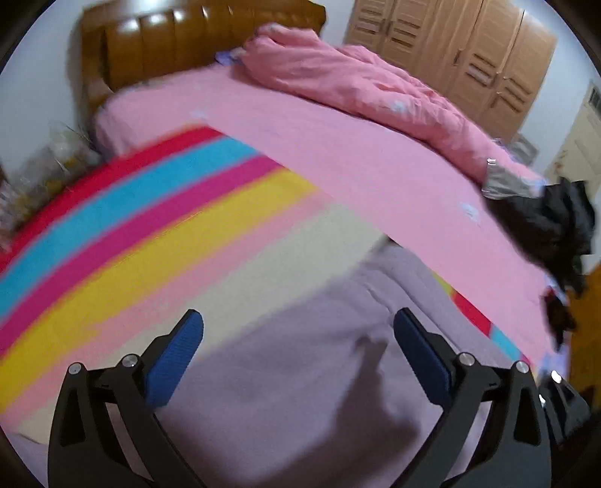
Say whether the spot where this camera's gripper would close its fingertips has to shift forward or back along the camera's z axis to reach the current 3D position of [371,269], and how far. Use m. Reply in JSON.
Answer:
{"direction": "forward", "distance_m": 0.025}

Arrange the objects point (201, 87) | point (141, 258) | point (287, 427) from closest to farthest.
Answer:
1. point (287, 427)
2. point (141, 258)
3. point (201, 87)

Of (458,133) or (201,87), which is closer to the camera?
(458,133)

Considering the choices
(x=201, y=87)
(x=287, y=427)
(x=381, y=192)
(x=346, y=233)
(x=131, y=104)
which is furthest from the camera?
(x=201, y=87)

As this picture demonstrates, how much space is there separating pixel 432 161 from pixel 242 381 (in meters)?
0.697

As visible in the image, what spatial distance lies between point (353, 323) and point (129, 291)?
6.04 inches

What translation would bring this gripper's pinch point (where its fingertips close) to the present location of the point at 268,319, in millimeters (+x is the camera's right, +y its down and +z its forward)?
(-18, 9, 7)

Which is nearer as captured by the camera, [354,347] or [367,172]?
[354,347]

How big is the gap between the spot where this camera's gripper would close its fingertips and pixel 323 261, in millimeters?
55

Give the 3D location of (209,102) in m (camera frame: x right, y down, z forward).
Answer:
(-0.266, -0.431, 0.563)

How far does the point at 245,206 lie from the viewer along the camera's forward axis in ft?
0.656

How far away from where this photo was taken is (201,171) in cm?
22.2

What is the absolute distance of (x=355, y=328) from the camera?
12.8 centimetres

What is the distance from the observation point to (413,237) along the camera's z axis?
349 mm

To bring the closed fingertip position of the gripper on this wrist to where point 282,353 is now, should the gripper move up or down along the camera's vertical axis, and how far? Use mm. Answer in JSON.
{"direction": "down", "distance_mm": 21}

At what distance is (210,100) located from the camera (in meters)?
0.578

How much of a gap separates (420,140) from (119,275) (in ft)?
2.781

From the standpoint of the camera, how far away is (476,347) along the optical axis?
12.1 cm

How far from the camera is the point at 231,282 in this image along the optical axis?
0.151 metres

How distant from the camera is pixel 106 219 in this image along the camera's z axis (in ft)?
0.536

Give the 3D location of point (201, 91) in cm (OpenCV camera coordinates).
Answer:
(-34.0, -54.3, 62.9)

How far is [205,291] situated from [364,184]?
1.167 ft

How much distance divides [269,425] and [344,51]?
3.708 feet

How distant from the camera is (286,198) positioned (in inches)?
8.45

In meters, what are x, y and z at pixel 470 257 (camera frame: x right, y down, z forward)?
(0.323, 0.020, 0.354)

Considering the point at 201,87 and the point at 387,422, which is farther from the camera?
the point at 201,87

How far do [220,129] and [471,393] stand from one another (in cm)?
56.2
